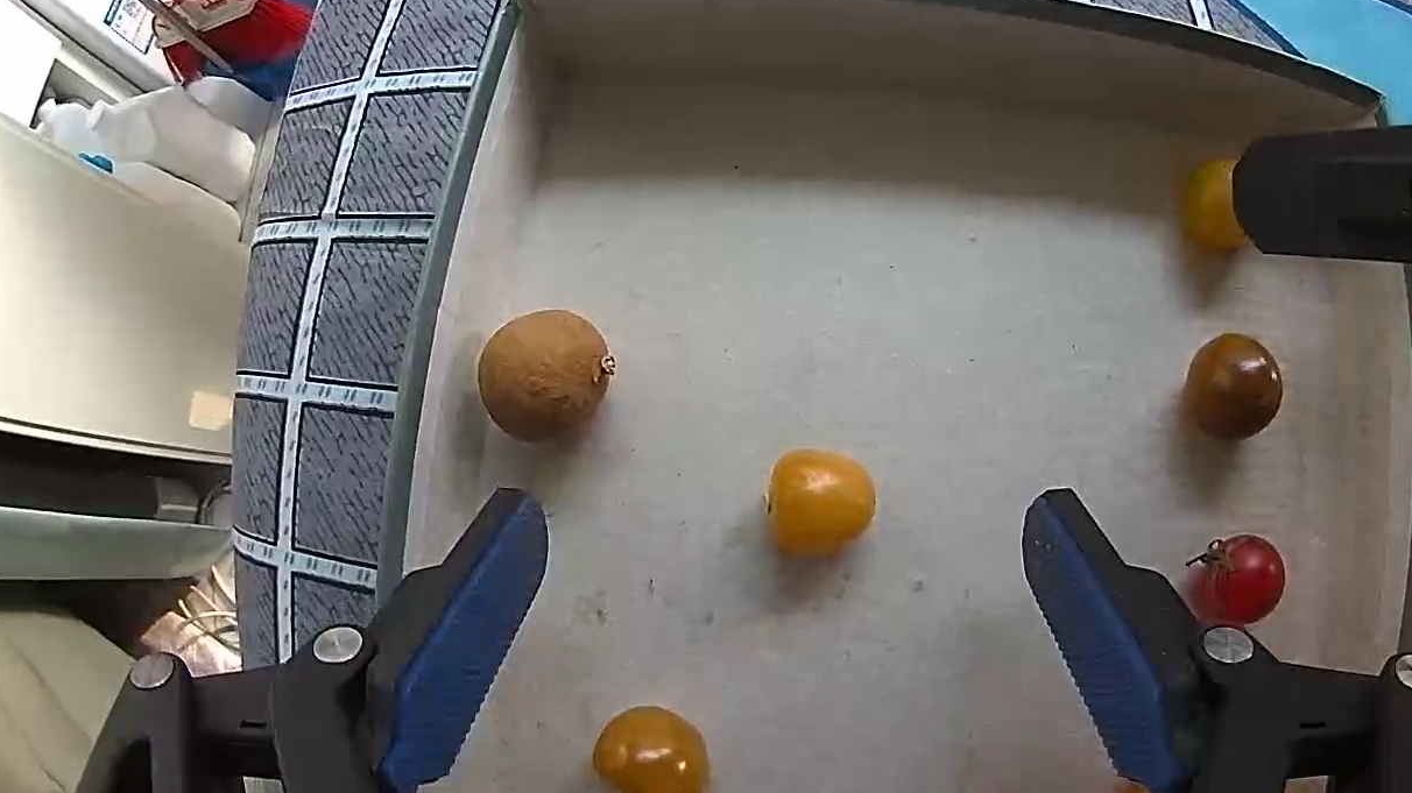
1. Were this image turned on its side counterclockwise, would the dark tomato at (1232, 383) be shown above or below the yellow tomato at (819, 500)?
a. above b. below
a. above
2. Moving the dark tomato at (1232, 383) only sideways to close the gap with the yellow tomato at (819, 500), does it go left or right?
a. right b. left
b. left
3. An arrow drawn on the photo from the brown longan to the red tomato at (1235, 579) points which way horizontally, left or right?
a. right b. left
a. right
